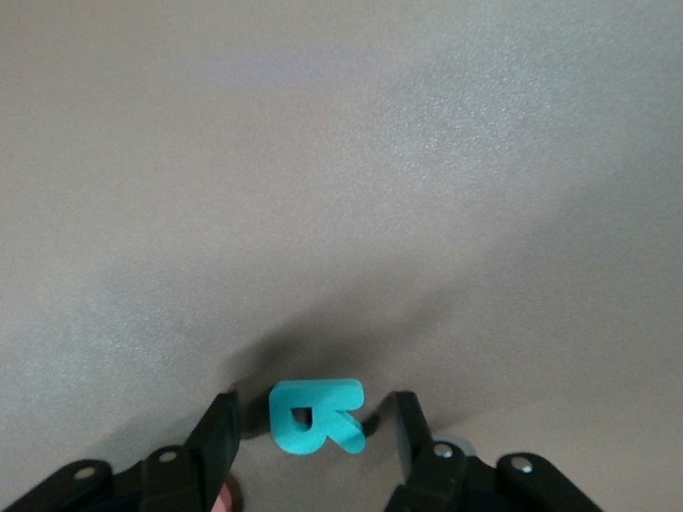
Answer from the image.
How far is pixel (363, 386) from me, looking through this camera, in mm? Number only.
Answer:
154
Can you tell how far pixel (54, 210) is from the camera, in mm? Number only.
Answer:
151
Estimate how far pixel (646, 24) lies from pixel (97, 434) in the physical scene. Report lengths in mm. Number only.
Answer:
250
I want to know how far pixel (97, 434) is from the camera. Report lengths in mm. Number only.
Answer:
157
